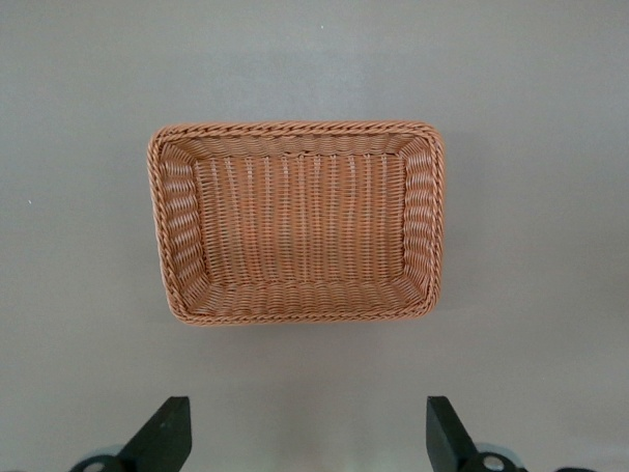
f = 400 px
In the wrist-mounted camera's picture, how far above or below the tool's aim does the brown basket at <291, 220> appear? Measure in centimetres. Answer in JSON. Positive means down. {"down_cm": -7.3}
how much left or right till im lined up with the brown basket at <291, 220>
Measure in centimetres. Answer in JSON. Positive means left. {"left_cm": 4.8}
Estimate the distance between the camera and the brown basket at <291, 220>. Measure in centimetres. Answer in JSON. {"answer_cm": 53.4}
